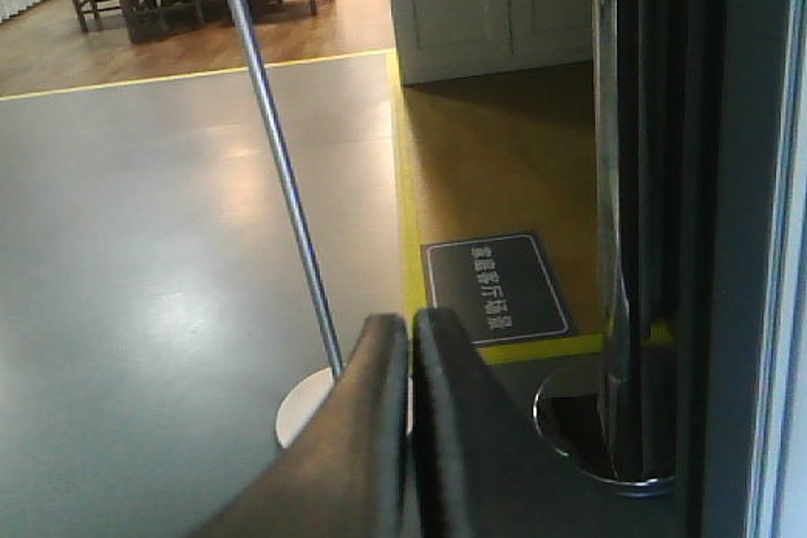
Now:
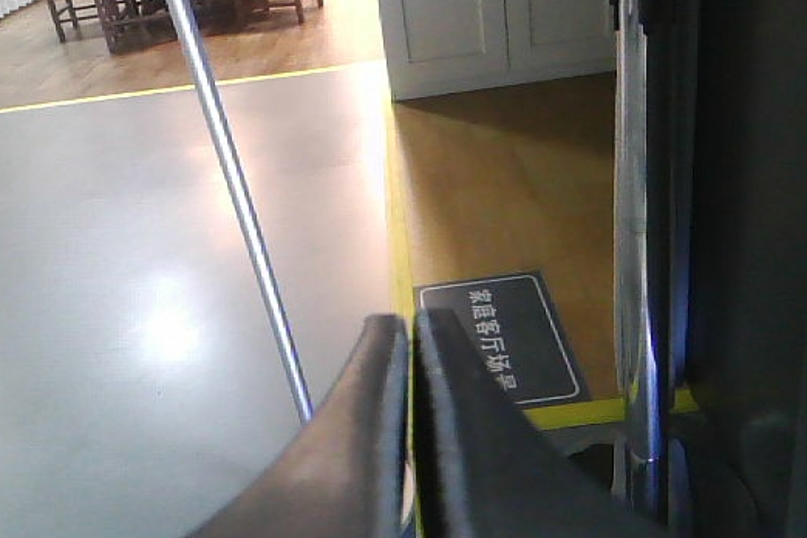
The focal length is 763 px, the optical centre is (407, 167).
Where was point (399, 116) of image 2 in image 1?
[408, 98]
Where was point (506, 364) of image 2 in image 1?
[503, 307]
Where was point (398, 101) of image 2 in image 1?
[407, 85]
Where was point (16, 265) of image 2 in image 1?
[55, 228]
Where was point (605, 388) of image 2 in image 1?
[591, 326]
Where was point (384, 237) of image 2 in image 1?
[394, 203]
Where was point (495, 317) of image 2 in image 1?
[495, 269]
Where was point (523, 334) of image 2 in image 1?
[519, 283]
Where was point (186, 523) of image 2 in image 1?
[221, 433]
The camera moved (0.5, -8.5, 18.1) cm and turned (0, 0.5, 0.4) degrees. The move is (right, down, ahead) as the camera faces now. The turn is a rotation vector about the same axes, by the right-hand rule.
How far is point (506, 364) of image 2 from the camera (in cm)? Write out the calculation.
Match in image 1: (503, 307)
Lens distortion: small
With the camera's turn undone = (503, 307) rotated by (0, -0.5, -0.4) degrees = (497, 306)
Parallax in y = 306 - 364 = -58 px
Pixels from centre = 306 - 167 = 139 px
Depth = (focal length × move down - pixels from centre × move ahead) / parallax = (763 × (-8.5) - 139 × 18.1) / (-58) = (-6485.5 - 2515.9) / (-58) = -9001.4 / (-58) = 155.2 cm
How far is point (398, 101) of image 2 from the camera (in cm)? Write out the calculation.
Match in image 1: (407, 85)
Lens distortion: small
With the camera's turn undone = (407, 85) rotated by (0, -0.5, -0.4) degrees = (400, 85)
Parallax in y = 85 - 101 = -16 px
Pixels from centre = 85 - 167 = -82 px
Depth = (focal length × move down - pixels from centre × move ahead) / parallax = (763 × (-8.5) - (-82) × 18.1) / (-16) = (-6485.5 - (-1484.2)) / (-16) = -5001.3 / (-16) = 312.6 cm
